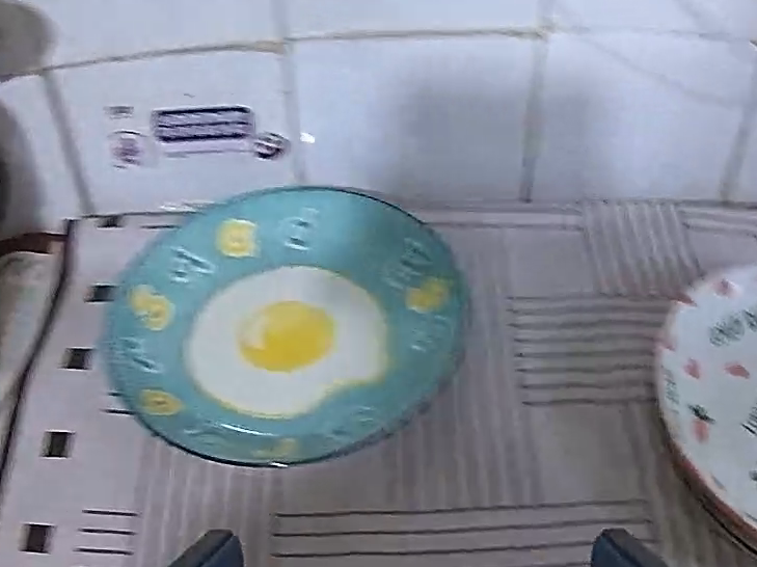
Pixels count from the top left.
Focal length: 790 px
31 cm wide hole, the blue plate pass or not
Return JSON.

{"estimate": true}

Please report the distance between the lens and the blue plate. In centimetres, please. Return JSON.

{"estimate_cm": 44.0}

